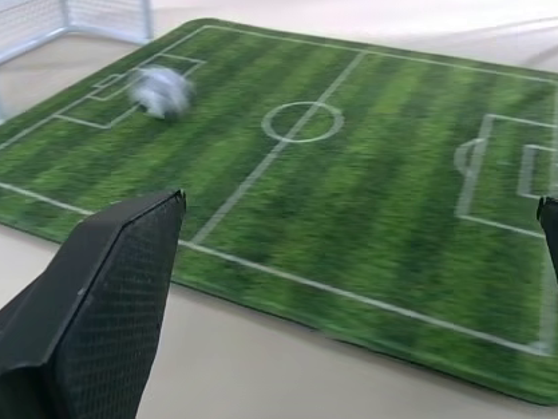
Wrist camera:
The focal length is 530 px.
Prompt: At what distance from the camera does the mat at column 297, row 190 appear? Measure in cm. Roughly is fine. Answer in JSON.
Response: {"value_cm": 20}

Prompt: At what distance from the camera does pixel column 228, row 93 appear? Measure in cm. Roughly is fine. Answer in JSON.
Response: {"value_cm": 26}

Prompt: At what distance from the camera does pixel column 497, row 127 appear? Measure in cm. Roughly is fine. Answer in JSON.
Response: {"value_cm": 23}

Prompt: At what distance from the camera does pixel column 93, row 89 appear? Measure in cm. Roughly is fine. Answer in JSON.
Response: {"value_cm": 27}

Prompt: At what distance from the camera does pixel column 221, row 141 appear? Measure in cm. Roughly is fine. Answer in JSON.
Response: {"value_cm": 23}

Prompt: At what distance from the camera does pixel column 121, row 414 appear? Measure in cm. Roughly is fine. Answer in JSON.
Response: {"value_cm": 8}

